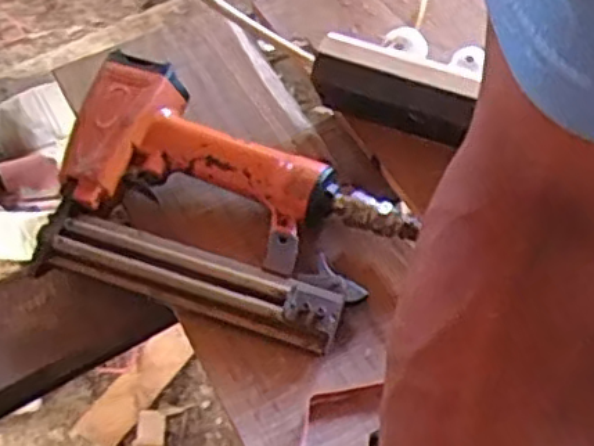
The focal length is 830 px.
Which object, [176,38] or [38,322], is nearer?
[38,322]

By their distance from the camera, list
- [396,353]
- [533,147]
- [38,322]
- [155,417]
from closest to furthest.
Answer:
1. [533,147]
2. [396,353]
3. [38,322]
4. [155,417]

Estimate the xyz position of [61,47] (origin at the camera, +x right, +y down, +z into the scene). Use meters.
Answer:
(-0.596, -0.444, 2.106)

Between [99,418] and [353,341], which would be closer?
[353,341]

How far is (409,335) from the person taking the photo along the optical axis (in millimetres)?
307

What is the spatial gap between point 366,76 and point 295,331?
20.5 cm

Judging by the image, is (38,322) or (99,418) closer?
(38,322)

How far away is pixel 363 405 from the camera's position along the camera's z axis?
0.505 m

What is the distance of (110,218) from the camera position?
59.0cm

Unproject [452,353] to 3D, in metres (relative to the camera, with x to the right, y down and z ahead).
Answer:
(0.055, 0.046, 0.293)

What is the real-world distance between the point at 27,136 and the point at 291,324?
146.5 cm

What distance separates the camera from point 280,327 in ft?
1.715

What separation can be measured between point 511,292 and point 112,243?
337 millimetres

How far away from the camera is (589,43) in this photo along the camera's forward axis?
225 mm

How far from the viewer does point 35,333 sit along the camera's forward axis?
0.560m

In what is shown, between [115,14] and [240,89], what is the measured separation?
1642mm

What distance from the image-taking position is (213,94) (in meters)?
0.670

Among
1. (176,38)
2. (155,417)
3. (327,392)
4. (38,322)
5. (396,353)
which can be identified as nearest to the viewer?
(396,353)

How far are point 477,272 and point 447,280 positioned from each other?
0.013 meters

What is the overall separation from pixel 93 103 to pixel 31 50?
5.388 ft

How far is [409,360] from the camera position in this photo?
1.002 feet

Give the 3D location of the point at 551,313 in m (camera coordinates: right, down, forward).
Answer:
(0.089, 0.032, 0.289)

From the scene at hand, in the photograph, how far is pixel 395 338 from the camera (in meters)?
0.313
